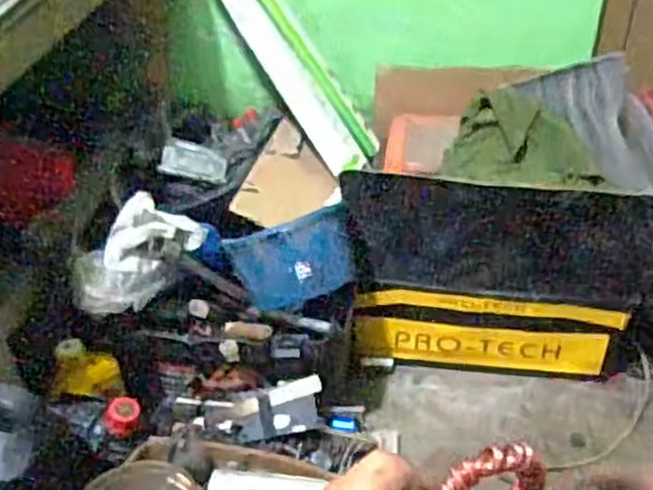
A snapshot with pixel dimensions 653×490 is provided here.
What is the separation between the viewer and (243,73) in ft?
4.47

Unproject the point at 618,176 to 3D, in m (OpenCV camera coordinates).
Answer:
(0.406, -0.088, 1.080)

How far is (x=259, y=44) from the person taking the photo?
3.943 ft

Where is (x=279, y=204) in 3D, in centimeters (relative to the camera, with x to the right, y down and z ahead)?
(-7.1, -5.4, 115.4)

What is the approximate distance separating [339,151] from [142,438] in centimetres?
60.0

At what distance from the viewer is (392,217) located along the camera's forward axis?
106.9 centimetres

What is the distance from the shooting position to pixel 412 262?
3.596ft

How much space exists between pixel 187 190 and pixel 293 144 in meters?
0.19

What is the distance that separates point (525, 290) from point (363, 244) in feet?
0.85

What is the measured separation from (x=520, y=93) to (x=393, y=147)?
9.97 inches

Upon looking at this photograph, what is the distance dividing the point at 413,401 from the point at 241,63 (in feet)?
2.12

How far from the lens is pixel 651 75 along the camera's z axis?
1.32 meters

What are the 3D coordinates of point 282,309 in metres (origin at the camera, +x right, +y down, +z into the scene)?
(-0.059, 0.089, 0.995)

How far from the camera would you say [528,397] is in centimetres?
114.2

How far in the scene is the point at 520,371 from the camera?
1166 millimetres

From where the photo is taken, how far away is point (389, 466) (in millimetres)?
369

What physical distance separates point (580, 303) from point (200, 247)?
561 mm

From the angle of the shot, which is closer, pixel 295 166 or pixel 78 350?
pixel 78 350

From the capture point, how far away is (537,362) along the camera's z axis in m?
1.14
